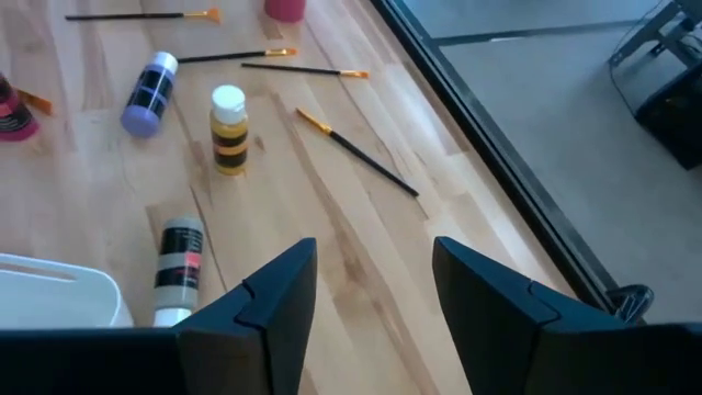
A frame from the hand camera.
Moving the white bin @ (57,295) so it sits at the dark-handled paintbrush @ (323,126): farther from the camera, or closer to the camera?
farther
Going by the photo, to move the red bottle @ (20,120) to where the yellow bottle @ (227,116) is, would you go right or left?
right
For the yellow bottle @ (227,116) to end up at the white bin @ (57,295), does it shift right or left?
left
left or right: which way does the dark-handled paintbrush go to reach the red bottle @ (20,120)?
left
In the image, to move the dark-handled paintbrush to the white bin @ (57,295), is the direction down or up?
down
